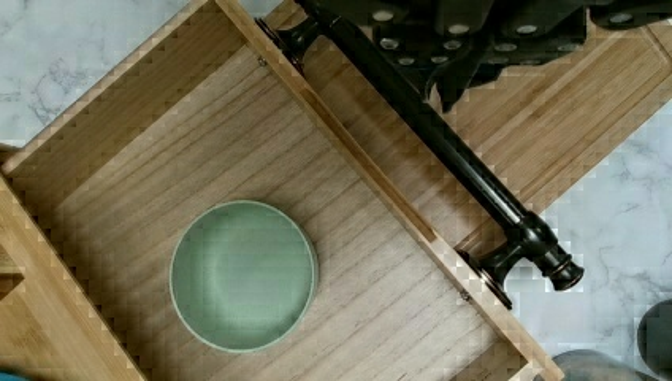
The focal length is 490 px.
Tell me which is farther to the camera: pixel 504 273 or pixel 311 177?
pixel 311 177

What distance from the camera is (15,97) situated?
48.6cm

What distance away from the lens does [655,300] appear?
0.424 metres

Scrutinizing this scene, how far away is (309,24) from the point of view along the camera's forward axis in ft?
1.327

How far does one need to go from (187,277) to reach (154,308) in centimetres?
6.0

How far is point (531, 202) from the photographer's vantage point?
0.423 m

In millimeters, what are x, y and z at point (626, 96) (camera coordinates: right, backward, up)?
(246, -425, 77)

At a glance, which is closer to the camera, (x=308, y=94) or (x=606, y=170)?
(x=308, y=94)

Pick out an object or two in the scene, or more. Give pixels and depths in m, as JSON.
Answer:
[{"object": "bowl", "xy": [243, 275], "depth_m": 0.418}, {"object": "handle", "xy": [444, 146], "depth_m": 0.361}]

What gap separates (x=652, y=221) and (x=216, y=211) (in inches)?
14.70

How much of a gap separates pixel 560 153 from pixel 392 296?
0.626 feet

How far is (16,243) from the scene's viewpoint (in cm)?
33.4

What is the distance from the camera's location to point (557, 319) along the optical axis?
0.430 m

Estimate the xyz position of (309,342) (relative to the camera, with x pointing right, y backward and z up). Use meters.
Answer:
(-0.029, -0.419, -0.134)

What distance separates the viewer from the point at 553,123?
0.428 m

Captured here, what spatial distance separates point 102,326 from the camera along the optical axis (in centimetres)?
32.0

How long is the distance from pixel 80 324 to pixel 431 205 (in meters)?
0.282
